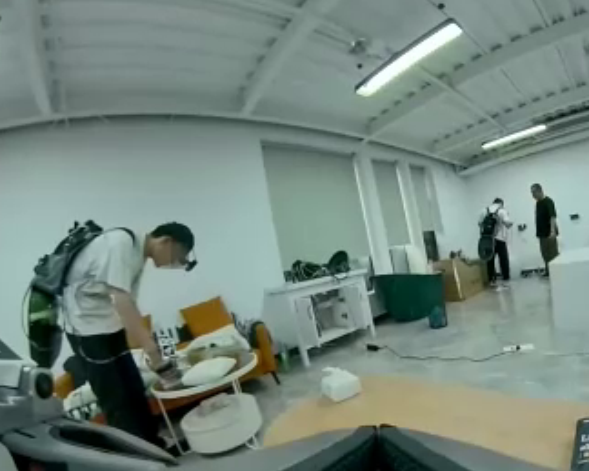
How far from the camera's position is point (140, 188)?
2640 millimetres

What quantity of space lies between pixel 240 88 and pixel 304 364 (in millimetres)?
2876

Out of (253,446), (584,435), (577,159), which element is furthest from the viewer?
(577,159)

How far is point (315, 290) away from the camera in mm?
2627

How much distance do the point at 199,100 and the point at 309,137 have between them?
1468 millimetres

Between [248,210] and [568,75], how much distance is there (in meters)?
4.47

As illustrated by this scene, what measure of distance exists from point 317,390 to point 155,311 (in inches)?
62.70

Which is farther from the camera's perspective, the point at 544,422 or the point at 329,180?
the point at 329,180

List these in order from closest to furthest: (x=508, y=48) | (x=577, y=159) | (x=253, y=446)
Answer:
(x=253, y=446)
(x=508, y=48)
(x=577, y=159)

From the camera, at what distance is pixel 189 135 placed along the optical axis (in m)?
2.96

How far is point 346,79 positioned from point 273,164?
1295mm

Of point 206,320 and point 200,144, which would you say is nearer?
point 206,320

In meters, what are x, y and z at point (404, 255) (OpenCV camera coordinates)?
(1.830, 0.305, 4.350)

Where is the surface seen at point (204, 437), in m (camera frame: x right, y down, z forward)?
(-0.516, 0.968, 1.181)

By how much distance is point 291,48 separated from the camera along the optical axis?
217.5 cm

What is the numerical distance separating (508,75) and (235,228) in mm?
3765

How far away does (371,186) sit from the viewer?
4.03 metres

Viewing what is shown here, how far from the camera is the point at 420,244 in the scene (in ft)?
14.45

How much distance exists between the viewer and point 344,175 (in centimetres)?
403.3

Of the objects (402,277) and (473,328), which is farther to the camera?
(402,277)

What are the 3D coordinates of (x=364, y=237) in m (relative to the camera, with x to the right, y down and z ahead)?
(1.013, 0.012, 3.962)

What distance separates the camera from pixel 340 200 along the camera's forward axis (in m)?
3.89

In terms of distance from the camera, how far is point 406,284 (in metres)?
3.06
